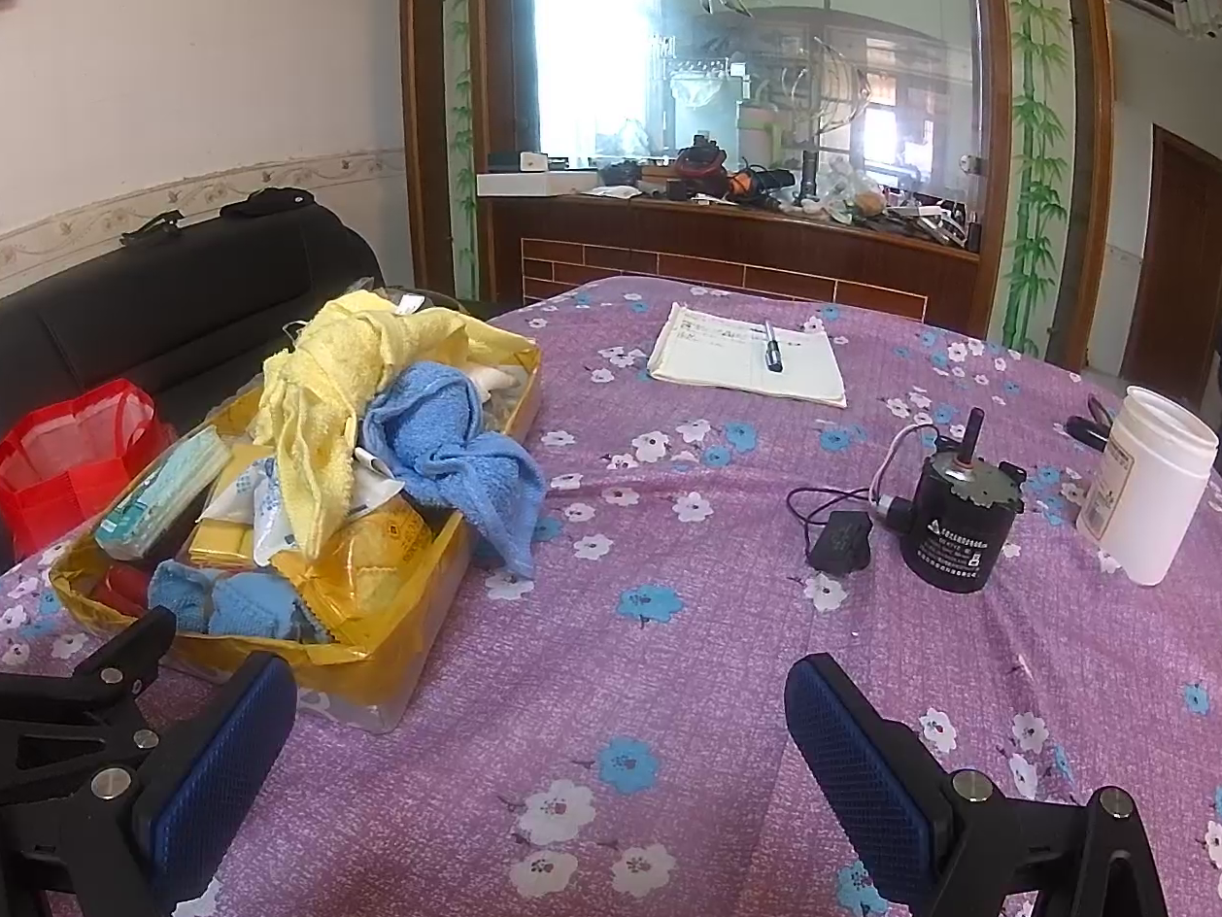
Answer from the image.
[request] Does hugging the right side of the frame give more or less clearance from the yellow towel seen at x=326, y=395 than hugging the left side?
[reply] More.
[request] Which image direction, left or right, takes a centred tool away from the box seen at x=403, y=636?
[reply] Right.
